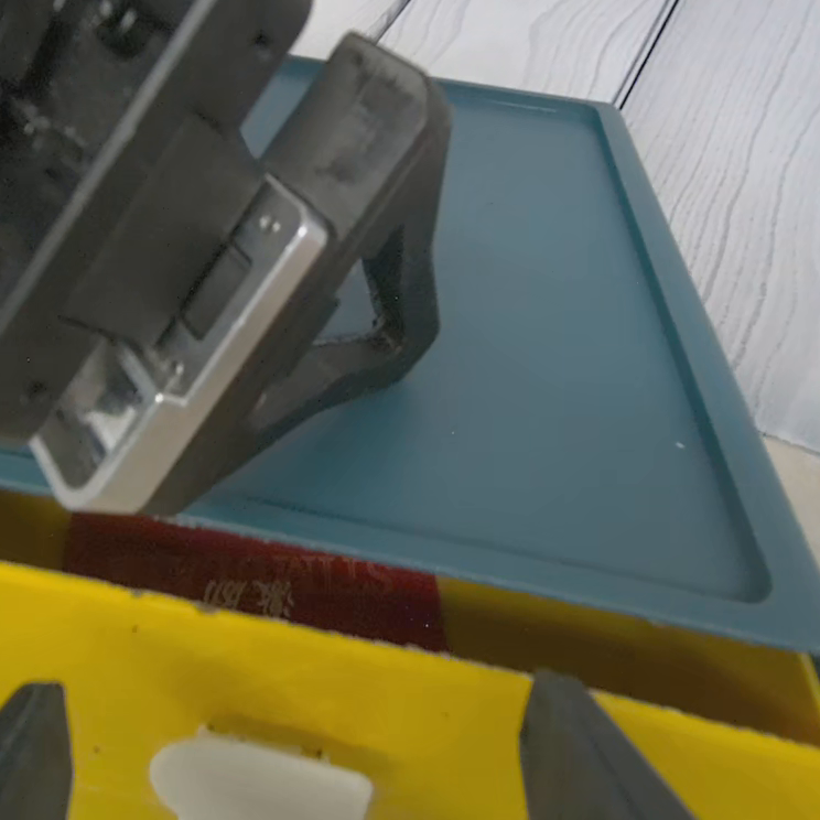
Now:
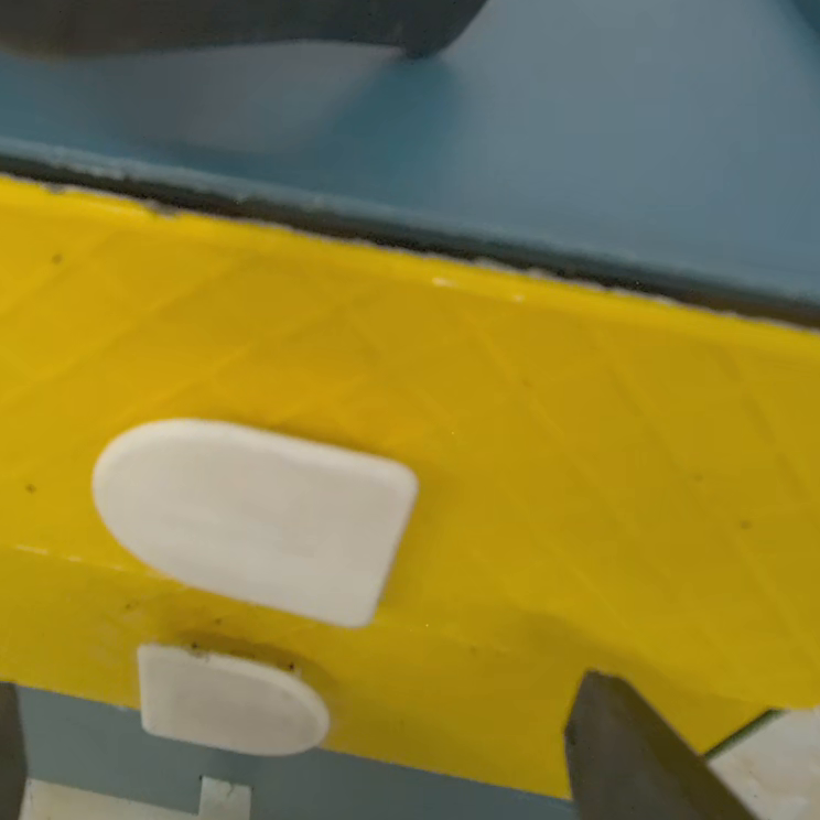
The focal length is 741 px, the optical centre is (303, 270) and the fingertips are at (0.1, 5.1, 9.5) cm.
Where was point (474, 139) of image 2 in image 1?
[420, 472]
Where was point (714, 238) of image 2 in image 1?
[570, 553]
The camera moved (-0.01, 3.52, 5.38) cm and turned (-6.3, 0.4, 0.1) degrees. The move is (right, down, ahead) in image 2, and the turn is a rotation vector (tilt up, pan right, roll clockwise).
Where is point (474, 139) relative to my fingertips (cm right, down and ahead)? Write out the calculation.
Same point in image 1: (420, 472)
Lens distortion: small, but non-square pixels can throw off triangulation
Depth by eye ≈ 9.2 cm
Right of the camera = (x − centre x) × depth ÷ focal length = (474 − 303) × 9.2 ÷ 741 = 2.1 cm
Down from the camera = (y − centre y) × depth ÷ focal length = (139 − 270) × 9.2 ÷ 741 = -1.6 cm
From the fingertips = (right, down, depth) − fingertips = (2.1, -1.6, 9.2) − (0.1, 5.1, 9.5) = (2.0, -6.7, -0.3) cm
If I closed now, would that point be between the fingertips? no
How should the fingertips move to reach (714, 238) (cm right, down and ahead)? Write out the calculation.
Same point in image 1: (570, 553)
Lens distortion: small, but non-square pixels can throw off triangulation
Depth by eye ≈ 8.3 cm
Right of the camera = (x − centre x) × depth ÷ focal length = (714 − 303) × 8.3 ÷ 741 = 4.6 cm
Down from the camera = (y − centre y) × depth ÷ focal length = (238 − 270) × 8.3 ÷ 741 = -0.4 cm
From the fingertips = (right, down, depth) − fingertips = (4.6, -0.4, 8.3) − (0.1, 5.1, 9.5) = (4.5, -5.5, -1.2) cm
If I closed now, would that point be between the fingertips? no
